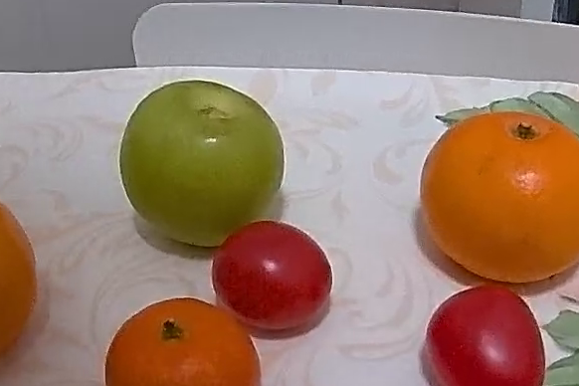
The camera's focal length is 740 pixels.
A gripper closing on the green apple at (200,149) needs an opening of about 51 millimetres.
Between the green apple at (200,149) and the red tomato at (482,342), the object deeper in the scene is the green apple.
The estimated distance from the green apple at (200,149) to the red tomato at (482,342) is 98 millimetres.
